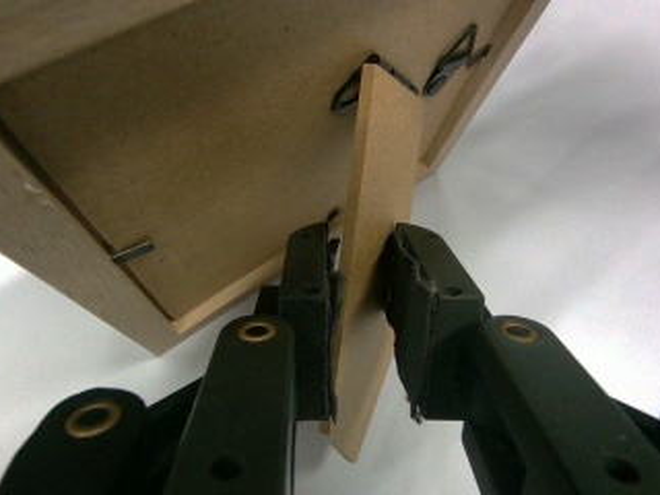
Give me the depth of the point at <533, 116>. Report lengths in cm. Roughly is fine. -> 19
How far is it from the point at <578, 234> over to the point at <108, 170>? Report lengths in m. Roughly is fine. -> 0.16
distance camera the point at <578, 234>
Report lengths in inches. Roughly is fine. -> 6
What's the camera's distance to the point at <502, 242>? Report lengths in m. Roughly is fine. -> 0.16
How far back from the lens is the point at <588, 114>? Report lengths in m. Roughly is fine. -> 0.20
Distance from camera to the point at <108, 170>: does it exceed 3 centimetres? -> yes
